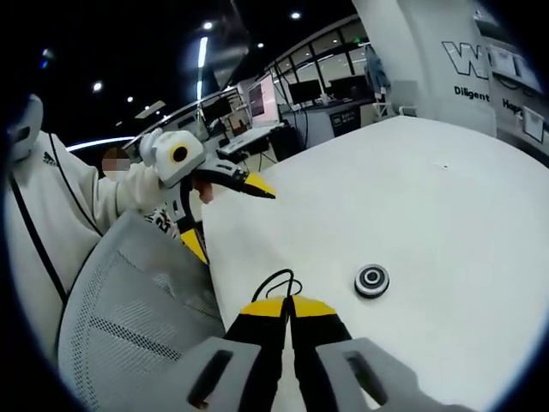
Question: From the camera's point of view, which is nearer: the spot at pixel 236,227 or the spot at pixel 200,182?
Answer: The spot at pixel 200,182, by the look of it.

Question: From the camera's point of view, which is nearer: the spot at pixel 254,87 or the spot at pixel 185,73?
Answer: The spot at pixel 254,87, by the look of it.

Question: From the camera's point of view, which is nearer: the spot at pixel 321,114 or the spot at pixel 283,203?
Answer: The spot at pixel 283,203, by the look of it.

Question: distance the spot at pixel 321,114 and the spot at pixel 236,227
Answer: approx 2075 mm

